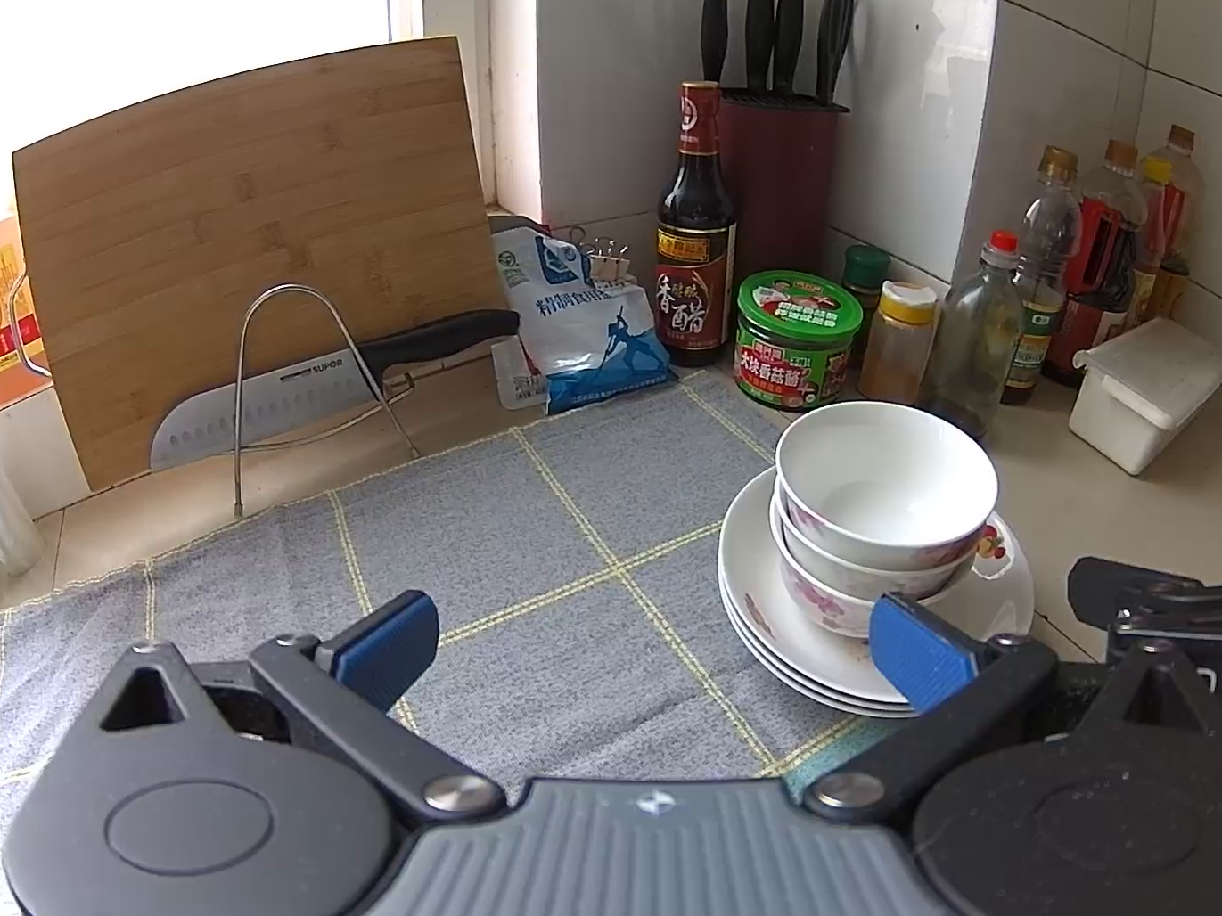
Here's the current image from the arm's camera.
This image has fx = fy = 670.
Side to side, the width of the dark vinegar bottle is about 0.061 m.
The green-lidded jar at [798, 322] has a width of 0.090 m.
